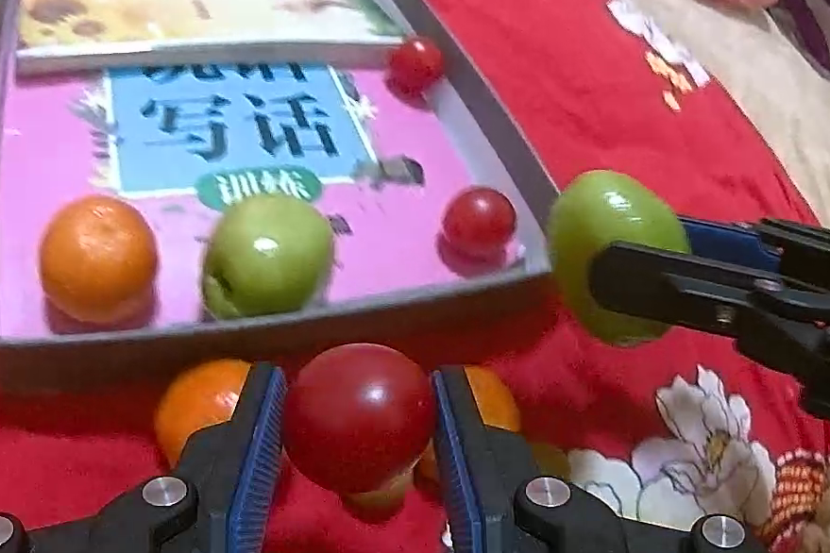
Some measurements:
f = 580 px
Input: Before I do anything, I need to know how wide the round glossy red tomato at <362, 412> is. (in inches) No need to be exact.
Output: My estimate is 1 inch.
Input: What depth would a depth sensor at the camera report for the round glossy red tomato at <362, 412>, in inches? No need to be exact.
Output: The depth is 4 inches.
